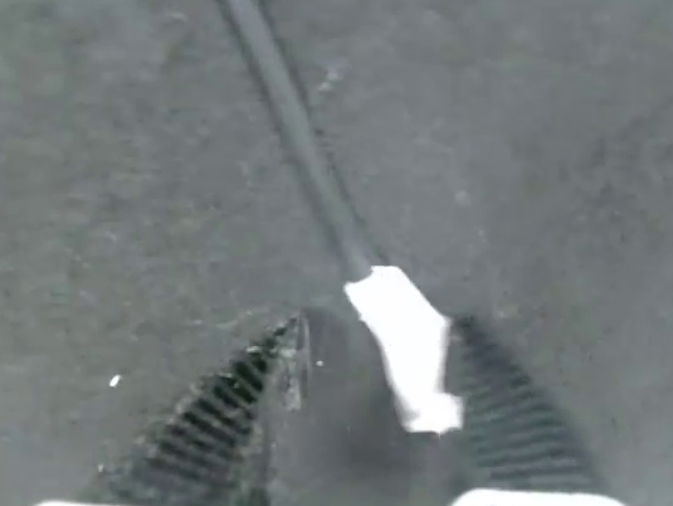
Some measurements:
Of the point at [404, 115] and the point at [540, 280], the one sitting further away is the point at [540, 280].
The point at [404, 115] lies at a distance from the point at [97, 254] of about 64 mm.
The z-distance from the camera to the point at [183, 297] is 117 mm.
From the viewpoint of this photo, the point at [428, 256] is 122 mm away.
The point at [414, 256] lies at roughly 122 mm from the camera.
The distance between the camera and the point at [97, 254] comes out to 110 mm.
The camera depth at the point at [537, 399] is 98 mm.
